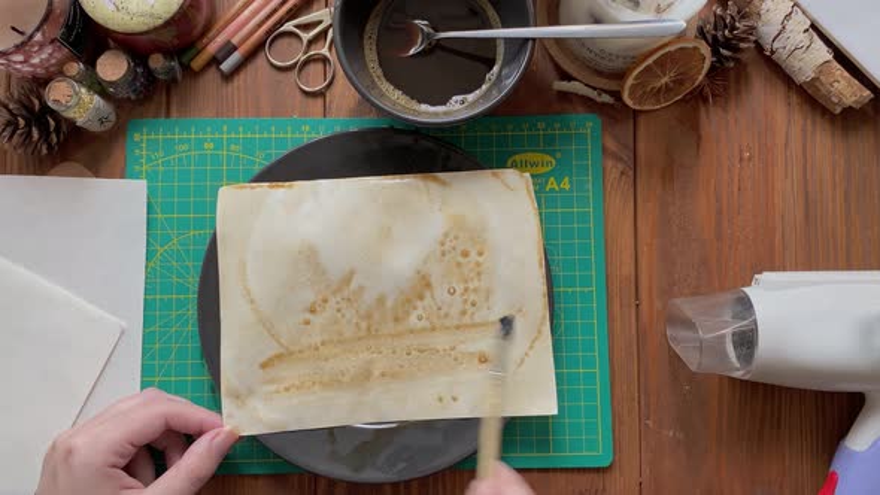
dist the black round plate at pixel (354, 442) to the spot at pixel (589, 352)	6.1 inches
the spoon in bowl at pixel (621, 29) depth value	20.5 inches
the paintbrush at pixel (494, 403) ↔ the green cutting mat at pixel (494, 142) distance	6.5 inches
